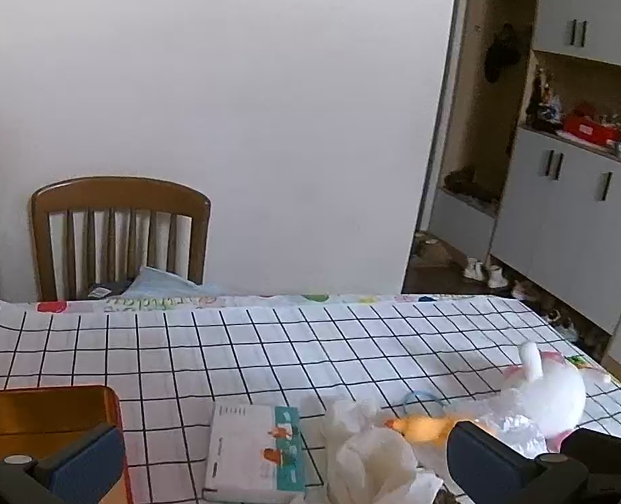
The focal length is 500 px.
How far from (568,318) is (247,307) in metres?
2.268

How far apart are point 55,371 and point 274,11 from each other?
1.060m

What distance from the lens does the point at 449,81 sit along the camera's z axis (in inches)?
120.34

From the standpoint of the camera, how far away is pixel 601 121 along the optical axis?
231.3 cm

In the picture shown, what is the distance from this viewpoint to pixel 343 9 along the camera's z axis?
1.269 m

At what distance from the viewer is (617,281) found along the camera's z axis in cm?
205.0

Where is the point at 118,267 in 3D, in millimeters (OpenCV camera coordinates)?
(-494, 34, 1229)

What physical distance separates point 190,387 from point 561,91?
2840mm

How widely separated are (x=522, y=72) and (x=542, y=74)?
0.293 m

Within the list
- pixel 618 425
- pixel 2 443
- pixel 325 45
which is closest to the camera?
pixel 2 443

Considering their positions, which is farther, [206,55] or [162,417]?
[206,55]

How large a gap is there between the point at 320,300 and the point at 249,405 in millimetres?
298

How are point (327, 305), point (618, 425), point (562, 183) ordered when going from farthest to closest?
point (562, 183), point (327, 305), point (618, 425)

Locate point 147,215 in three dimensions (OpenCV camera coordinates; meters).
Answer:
(-0.406, -0.097, 1.210)

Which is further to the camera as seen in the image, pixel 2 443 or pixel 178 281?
pixel 178 281

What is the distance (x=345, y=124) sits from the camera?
1.404 meters

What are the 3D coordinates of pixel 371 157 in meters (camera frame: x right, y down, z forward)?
(0.183, -0.283, 1.477)

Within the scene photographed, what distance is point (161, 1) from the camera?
1.090m

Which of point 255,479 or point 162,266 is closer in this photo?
point 255,479

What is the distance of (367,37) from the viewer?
1.325 meters

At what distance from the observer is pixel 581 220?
2243 millimetres

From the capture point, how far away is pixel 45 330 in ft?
1.845

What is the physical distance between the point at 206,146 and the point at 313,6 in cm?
47.9
